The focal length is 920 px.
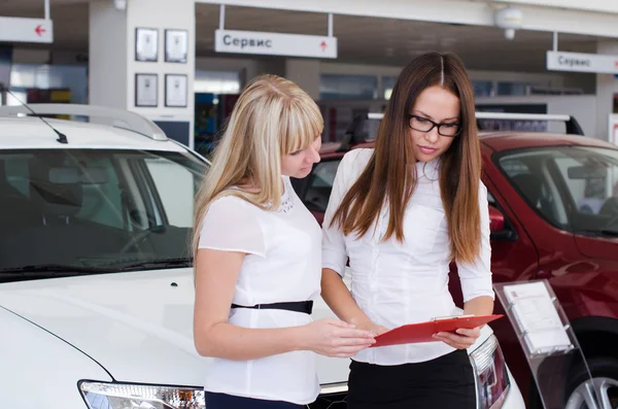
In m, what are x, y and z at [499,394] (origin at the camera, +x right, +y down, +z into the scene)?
(0.59, 0.59, 2.87)

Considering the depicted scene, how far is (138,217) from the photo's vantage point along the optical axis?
13.0 ft

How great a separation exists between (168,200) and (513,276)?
1675 millimetres

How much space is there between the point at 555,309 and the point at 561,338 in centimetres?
13

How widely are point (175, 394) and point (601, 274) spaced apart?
7.94 feet

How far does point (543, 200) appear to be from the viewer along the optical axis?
464 centimetres

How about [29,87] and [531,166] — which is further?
[29,87]

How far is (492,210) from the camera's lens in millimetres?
4266

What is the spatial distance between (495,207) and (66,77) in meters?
16.0

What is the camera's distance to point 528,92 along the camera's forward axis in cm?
2223

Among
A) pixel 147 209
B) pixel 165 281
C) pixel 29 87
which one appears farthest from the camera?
pixel 29 87

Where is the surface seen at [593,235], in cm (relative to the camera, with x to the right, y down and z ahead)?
(136, 15, 441)

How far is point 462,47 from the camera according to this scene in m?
17.1

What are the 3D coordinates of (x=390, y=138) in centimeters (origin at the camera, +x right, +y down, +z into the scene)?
(21, -17, 236)

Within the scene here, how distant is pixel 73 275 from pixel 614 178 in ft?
10.1

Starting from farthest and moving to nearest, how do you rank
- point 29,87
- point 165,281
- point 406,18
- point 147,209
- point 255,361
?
point 29,87 > point 406,18 > point 147,209 > point 165,281 > point 255,361

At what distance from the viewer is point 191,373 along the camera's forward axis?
247cm

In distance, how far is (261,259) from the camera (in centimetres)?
200

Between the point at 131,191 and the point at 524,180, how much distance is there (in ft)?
6.49

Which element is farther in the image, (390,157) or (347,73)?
(347,73)

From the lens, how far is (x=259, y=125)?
2.02 metres

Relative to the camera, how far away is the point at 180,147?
4148 mm

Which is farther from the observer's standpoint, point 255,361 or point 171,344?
point 171,344
